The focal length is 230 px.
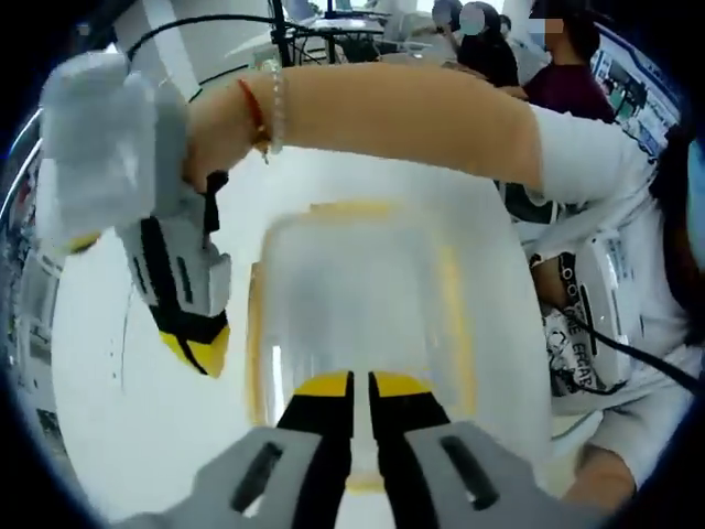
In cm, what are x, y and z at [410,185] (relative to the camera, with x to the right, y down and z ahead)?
(6.7, -10.0, 28.4)

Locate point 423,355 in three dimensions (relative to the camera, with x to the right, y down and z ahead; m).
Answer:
(0.061, 0.085, 0.198)

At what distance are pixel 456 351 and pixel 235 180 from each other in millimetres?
368

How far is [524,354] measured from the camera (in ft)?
0.620

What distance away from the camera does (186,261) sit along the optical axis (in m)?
0.084

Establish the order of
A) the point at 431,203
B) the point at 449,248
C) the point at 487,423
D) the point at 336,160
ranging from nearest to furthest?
1. the point at 487,423
2. the point at 449,248
3. the point at 431,203
4. the point at 336,160

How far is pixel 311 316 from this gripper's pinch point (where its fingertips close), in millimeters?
102

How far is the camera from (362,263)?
239mm

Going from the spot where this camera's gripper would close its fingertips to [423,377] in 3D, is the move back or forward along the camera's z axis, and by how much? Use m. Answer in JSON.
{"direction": "forward", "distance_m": 0.065}

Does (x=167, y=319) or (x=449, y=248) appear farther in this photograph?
(x=449, y=248)

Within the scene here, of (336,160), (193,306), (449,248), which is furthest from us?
(336,160)

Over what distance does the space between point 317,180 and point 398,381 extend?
26.9 cm

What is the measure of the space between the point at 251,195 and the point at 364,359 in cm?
25.2

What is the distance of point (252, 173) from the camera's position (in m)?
0.307

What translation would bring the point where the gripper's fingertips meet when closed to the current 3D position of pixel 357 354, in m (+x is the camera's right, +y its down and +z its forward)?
(0.002, 0.032, 0.077)

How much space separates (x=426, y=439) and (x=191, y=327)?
123 millimetres

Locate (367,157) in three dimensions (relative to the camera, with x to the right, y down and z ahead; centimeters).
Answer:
(1.3, -15.3, 31.0)

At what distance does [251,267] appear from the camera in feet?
0.790

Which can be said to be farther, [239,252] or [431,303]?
[239,252]

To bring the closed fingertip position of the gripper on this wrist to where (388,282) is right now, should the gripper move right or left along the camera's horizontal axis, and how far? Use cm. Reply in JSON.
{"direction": "right", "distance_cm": 3.3}

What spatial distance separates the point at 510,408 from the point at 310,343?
0.219 meters

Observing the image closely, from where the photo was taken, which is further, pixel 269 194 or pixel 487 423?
pixel 269 194

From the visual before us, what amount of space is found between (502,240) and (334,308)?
0.216m

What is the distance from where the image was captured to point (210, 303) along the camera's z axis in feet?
0.313

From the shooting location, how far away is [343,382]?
3.69 inches

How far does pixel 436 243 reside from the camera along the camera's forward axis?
24.8cm

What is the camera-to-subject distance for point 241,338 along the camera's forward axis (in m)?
0.207
